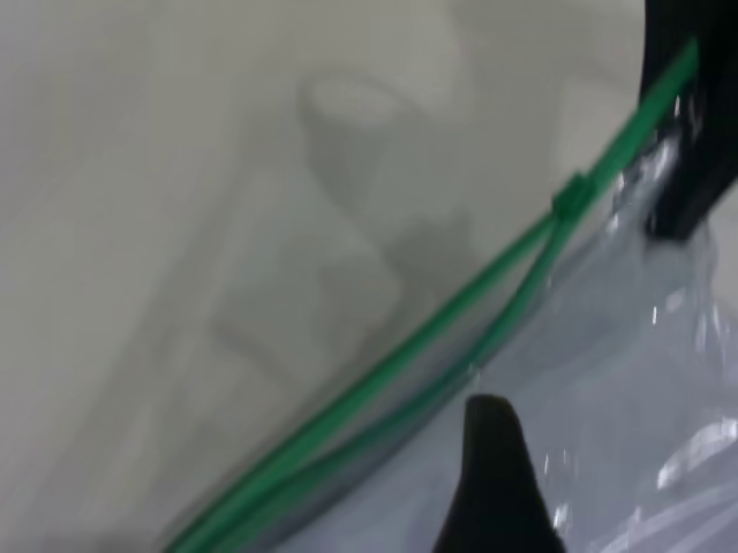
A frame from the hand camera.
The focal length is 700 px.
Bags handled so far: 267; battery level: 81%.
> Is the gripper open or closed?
It looks open.
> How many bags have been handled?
So far, 267 bags have been handled.
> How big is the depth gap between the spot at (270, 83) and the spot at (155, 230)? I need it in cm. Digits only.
5.2
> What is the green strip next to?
The green strip is next to a clear, shiny plastic sheet or bag.
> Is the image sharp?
No, it's rather blurry.
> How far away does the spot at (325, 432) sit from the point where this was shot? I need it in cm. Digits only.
29.1
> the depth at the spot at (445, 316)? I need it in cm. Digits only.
32.9
